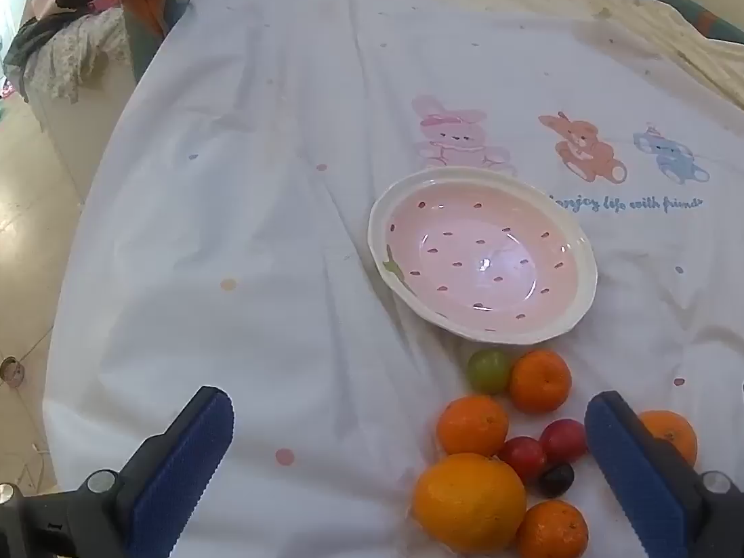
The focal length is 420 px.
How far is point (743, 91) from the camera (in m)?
0.643
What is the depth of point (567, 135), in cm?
49.7
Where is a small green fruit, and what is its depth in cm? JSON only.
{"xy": [488, 371], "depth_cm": 26.9}
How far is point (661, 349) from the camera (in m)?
0.310
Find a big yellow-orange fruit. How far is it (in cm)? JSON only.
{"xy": [468, 503], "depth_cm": 18.0}
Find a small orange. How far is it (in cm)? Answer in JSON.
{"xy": [551, 537], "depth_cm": 17.8}
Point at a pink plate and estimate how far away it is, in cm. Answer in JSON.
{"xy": [575, 313], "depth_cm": 30.6}
